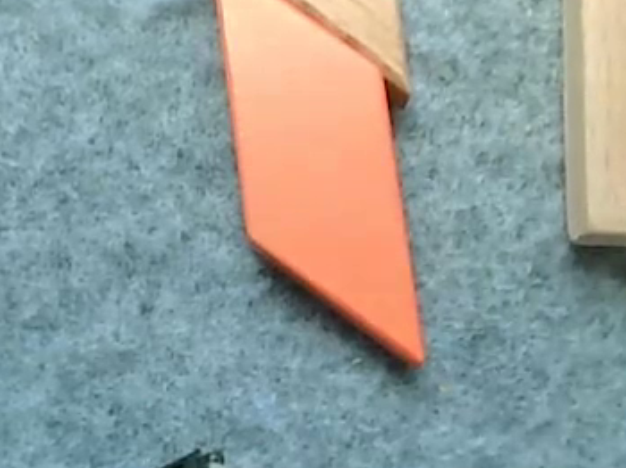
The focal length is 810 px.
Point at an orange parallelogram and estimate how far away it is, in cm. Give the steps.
Pixel: (317, 165)
Edge pixels: (239, 170), (395, 148)
Size in the image = sqrt((395 - 239)^2 + (170 - 148)^2) = 158 px
True size: about 2.5 cm
Distance from the camera = focal length * true size / size in the image = 810 * 2.5 / 158 = 12.8 cm
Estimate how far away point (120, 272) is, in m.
0.137
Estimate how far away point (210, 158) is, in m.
0.138
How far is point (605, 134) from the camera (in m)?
0.131
